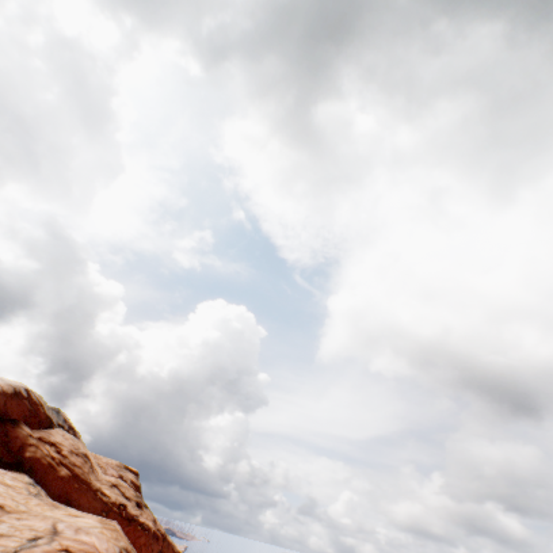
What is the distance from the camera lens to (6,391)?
91.8 feet

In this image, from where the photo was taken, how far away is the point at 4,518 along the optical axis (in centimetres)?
1691

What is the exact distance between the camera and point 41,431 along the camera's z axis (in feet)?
96.3

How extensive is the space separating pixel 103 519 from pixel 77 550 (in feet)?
18.7

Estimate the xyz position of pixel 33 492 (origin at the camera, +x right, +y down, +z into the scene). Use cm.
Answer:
(-1379, 1242, 2248)

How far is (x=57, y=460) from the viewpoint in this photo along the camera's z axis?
1091 inches

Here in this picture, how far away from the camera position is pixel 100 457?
141 feet

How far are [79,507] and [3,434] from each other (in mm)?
6970

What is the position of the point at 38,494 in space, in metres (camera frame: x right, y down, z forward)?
(-13.83, 12.81, 23.06)

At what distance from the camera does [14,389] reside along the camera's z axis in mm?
28814

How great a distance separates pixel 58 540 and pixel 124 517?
574 inches

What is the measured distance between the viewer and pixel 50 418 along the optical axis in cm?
3212

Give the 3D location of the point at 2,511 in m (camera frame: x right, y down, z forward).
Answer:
(-12.04, 10.44, 17.24)

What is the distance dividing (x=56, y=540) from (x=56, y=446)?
13979 millimetres

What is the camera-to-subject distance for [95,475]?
3104 centimetres

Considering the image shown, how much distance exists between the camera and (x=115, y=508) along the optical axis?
29121mm
